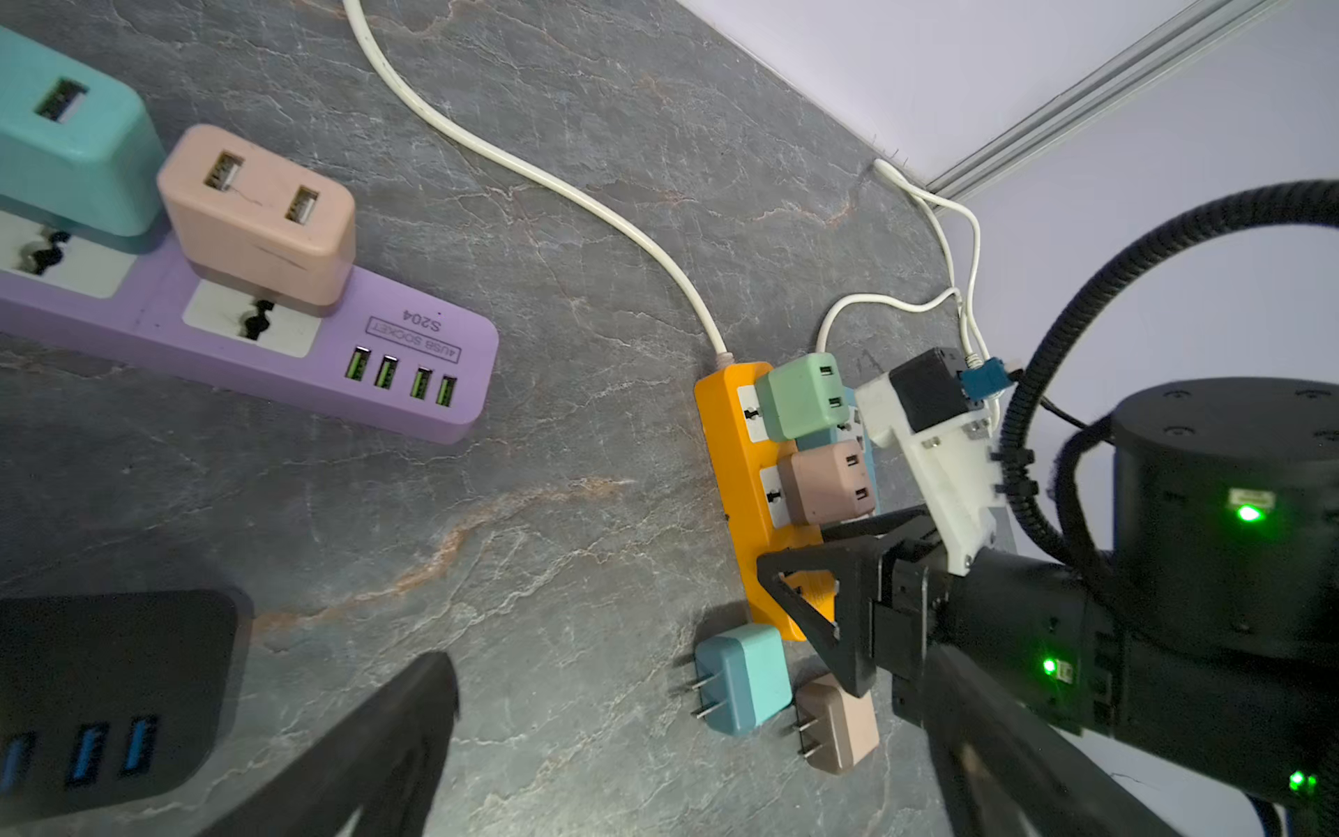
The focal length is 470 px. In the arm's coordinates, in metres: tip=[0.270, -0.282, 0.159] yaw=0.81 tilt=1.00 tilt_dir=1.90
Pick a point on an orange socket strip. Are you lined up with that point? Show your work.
Orange socket strip: pixel (746, 455)
Where the gripper would land if it went straight down: (474, 646)
Gap right in the image ≈ 0.133 m
Gap up in the image ≈ 0.095 m
Image right, in the arm's axes = (cos(yaw), sin(yaw)) = (cos(0.81), sin(0.81)) = (0.689, 0.724)
Image up, in the arm's axes = (-sin(yaw), cos(yaw)) = (-0.724, 0.689)
Move = gap right * image right + gap up * image up = 0.133 * (0.689, 0.724) + 0.095 * (-0.724, 0.689) = (0.023, 0.162) m
New position = tip + move = (0.270, -0.282) + (0.023, 0.162) = (0.293, -0.120) m
Length of the move = sqrt(0.023^2 + 0.162^2) = 0.164 m
Lined up (within 0.02 m)? 0.164 >= 0.02, so no
